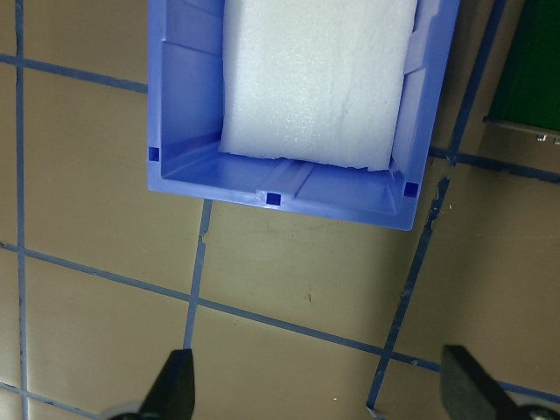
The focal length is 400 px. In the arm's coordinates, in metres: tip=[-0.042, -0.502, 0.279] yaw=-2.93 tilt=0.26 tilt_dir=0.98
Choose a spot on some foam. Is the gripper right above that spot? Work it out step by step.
Foam: at (313, 67)
Going straight down, the gripper lands at: (343, 191)
Gap right in the picture ≈ -0.030 m
Gap up in the picture ≈ 0.122 m
Picture right, in the arm's axes = (cos(yaw), sin(yaw)) = (cos(-2.93), sin(-2.93)) = (-0.978, -0.210)
Picture up, in the arm's axes = (-sin(yaw), cos(yaw)) = (0.210, -0.978)
Move = gap right × picture right + gap up × picture up = -0.030 × (-0.978, -0.210) + 0.122 × (0.210, -0.978) = (0.055, -0.113) m
Target = tip + move = (-0.042, -0.502) + (0.055, -0.113) = (0.013, -0.615) m
Distance to move = √(0.055² + (-0.113)²) = 0.126 m
Lined up (within 0.02 m)? 0.126 ≥ 0.02, so no
